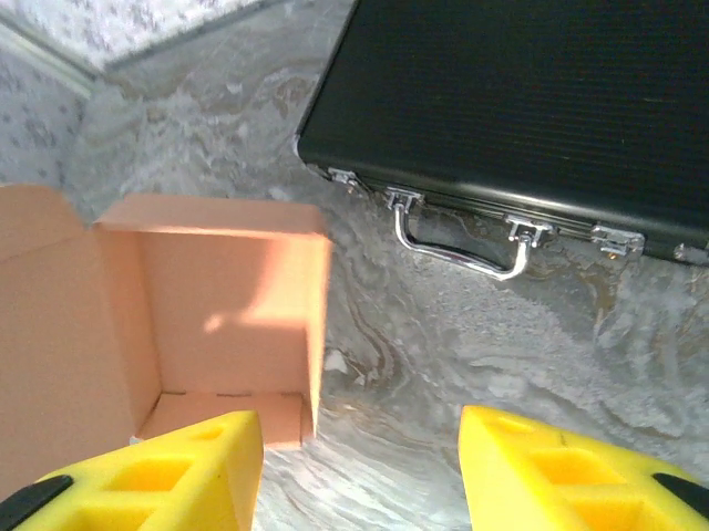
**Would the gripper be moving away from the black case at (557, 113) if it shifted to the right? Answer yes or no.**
no

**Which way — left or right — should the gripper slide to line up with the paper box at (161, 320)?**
left

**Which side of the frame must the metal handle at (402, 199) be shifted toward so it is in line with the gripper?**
left

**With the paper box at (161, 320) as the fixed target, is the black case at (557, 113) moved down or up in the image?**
down

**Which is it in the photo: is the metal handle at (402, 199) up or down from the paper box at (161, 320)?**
up

